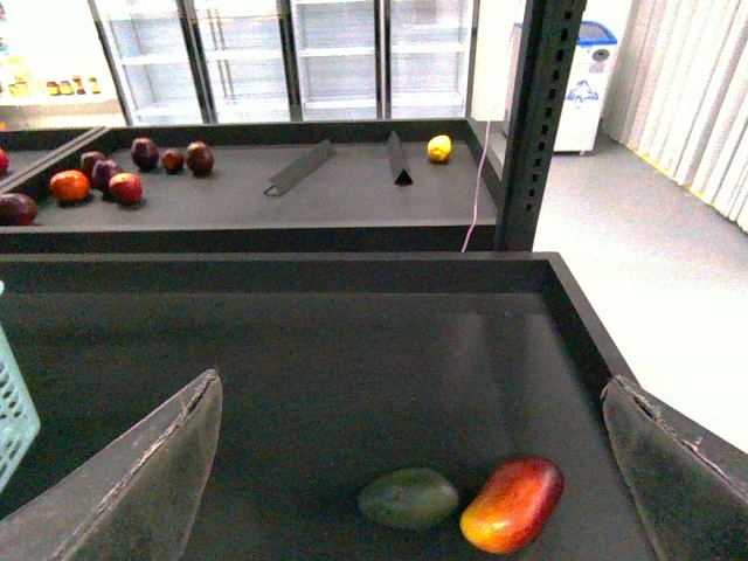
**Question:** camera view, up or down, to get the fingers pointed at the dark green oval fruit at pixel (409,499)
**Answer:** down

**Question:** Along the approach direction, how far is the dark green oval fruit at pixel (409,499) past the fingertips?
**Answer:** 21.1 centimeters

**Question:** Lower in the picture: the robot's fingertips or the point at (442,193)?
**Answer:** the robot's fingertips

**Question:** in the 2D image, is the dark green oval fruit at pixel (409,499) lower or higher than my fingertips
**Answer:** lower

